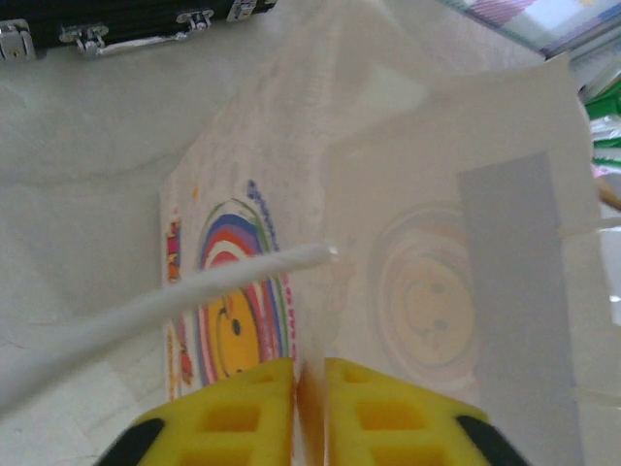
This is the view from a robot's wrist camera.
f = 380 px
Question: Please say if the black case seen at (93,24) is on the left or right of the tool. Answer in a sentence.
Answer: The lateral correction needed for the black case seen at (93,24) is to the left.

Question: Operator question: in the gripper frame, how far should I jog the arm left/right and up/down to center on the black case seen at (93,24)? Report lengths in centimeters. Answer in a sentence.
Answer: Aligning the claw with the black case seen at (93,24) in the gripper's frame takes 16.1 cm left and 9.0 cm up.

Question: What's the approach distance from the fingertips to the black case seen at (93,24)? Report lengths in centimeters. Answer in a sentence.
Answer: The approach depth from the fingertips to the black case seen at (93,24) is about 26.0 cm.

